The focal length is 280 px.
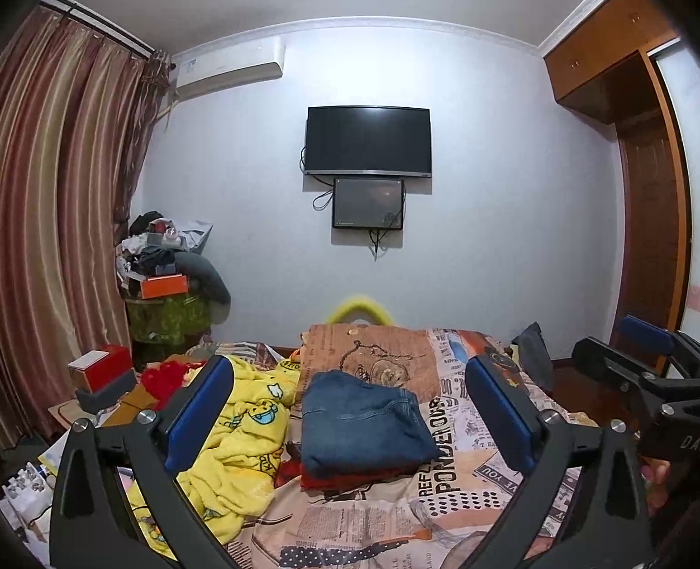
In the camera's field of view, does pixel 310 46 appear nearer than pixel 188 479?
No

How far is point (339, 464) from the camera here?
39.4 centimetres

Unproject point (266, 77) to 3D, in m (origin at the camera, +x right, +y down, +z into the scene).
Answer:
(-0.574, -1.412, 1.448)

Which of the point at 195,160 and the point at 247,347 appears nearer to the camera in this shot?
the point at 247,347

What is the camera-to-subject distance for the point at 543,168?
4.694ft

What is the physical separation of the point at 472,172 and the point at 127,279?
217.4 cm

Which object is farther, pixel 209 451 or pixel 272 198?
pixel 272 198

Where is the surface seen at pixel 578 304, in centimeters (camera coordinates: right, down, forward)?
(173.8, 16.5, 157.8)

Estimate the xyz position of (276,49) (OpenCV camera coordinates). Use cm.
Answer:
(-48.1, -153.3, 128.2)

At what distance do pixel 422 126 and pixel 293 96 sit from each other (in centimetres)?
84.8

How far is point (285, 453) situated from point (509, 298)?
5.412 feet

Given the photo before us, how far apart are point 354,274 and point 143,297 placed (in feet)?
4.027

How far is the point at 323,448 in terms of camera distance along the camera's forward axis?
410 mm

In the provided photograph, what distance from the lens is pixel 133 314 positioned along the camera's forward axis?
1286 millimetres

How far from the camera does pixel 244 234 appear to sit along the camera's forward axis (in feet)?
5.443

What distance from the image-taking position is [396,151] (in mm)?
1440

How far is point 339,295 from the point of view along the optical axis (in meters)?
1.689

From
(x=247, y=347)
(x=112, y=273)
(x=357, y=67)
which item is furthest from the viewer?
(x=357, y=67)

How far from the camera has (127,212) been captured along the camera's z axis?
1.487 m

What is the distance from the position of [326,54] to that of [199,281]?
5.623 feet

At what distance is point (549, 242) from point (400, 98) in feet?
4.470

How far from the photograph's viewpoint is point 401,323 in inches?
66.75

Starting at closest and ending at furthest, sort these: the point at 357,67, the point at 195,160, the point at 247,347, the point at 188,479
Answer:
the point at 188,479, the point at 247,347, the point at 357,67, the point at 195,160
